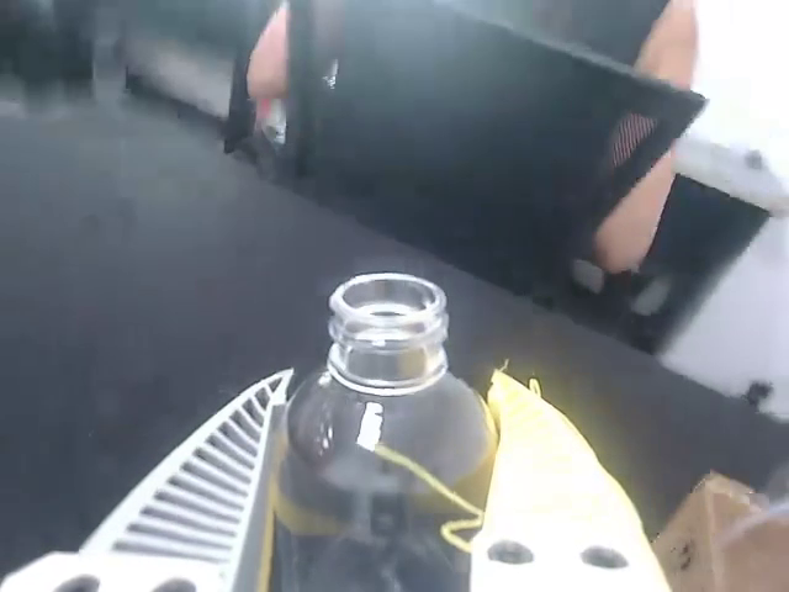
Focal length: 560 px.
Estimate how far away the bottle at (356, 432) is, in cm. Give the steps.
Actual size ≈ 4.2 cm
Edge pixels: (280, 432), (494, 432)
Size in the image = 494 - 280 = 214 px
Depth = focal length * actual size / size in the image = 560 * 4.2 / 214 = 11.0 cm
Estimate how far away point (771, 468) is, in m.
0.35
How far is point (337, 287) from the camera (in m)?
0.38
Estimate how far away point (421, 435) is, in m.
0.10
